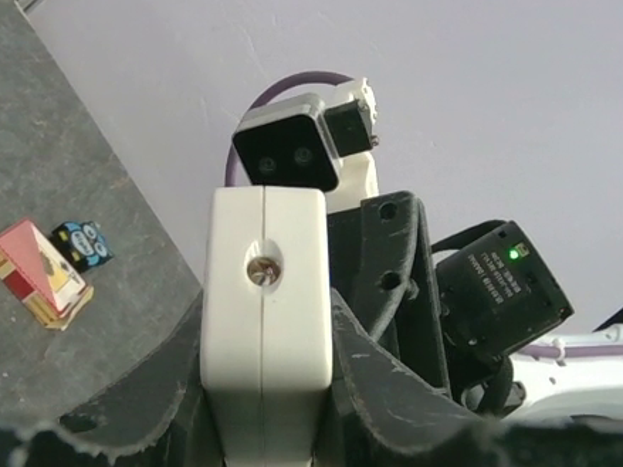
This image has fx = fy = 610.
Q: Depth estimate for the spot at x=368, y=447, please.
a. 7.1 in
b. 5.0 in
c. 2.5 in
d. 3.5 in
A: c.
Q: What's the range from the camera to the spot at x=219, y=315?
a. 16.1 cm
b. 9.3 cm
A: b.
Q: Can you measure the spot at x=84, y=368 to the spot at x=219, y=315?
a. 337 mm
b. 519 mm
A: b.
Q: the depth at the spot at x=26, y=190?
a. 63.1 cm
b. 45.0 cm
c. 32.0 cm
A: a.
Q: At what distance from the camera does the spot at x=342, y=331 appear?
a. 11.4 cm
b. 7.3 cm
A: a.
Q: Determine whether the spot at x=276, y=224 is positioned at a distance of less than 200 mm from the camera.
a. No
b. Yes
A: b.
